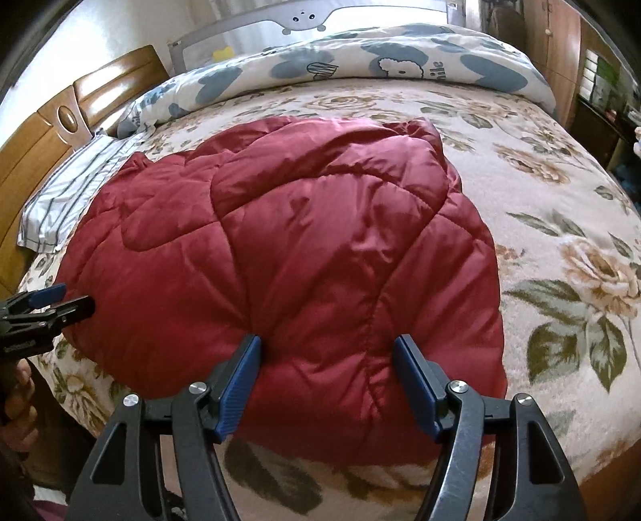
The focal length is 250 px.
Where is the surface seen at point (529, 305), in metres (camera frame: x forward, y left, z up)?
(0.161, -0.187, -0.037)

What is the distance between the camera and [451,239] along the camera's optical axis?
130 mm

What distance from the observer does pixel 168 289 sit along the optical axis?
12.5 cm

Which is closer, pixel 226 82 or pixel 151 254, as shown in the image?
pixel 151 254

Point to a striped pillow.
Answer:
(67,199)

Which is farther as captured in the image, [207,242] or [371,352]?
[207,242]

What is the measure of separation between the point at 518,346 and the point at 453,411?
142 mm

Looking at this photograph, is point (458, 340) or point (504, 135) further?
point (504, 135)

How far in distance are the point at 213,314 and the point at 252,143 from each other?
6.75 inches

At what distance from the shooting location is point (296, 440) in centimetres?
10.3

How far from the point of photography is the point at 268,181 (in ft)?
0.54

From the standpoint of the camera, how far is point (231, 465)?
129 millimetres

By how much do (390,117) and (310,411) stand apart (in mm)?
521

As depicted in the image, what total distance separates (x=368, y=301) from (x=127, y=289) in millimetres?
155

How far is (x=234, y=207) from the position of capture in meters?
0.16

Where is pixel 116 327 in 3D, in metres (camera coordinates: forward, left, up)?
(0.120, 0.138, -0.042)

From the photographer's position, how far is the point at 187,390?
68mm

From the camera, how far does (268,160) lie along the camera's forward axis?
17.5 centimetres
